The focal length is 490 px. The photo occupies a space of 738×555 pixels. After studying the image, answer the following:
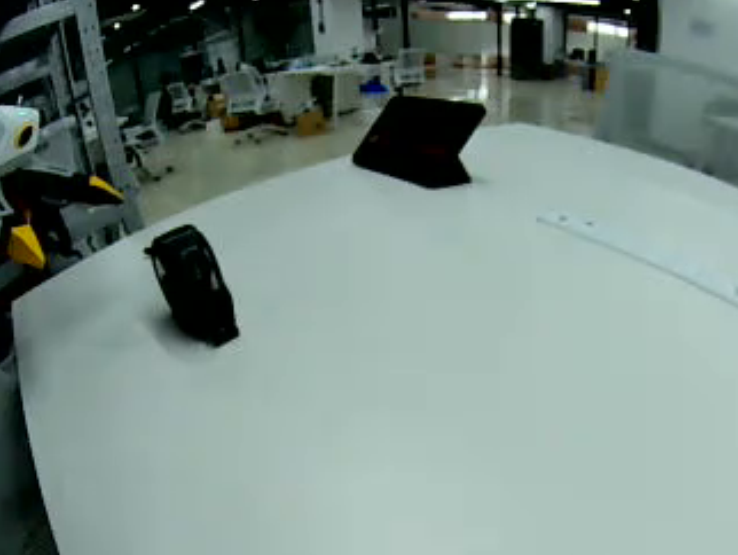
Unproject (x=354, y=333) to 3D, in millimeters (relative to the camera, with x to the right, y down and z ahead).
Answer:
(-12, 44, 376)

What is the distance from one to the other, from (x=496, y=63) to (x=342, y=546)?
6.653 metres

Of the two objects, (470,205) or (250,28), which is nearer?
(470,205)

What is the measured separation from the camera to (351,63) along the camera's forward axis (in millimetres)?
5100

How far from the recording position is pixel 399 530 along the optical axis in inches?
8.65

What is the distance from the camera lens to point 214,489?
0.256m

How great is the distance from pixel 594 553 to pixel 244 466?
20.6cm

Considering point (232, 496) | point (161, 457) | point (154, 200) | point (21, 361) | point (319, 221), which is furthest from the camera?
point (154, 200)

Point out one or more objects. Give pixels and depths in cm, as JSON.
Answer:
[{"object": "tape measure", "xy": [189, 278], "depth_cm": 38.8}]

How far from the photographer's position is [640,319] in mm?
362

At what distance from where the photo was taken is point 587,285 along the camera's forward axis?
414mm

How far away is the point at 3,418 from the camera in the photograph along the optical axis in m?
0.338

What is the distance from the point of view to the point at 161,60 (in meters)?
5.389

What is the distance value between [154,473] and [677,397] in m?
0.357

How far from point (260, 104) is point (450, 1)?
9.943 feet

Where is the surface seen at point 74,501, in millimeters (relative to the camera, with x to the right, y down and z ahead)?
(-201, 134, 256)

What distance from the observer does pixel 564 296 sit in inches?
15.69

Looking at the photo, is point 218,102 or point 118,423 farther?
point 218,102
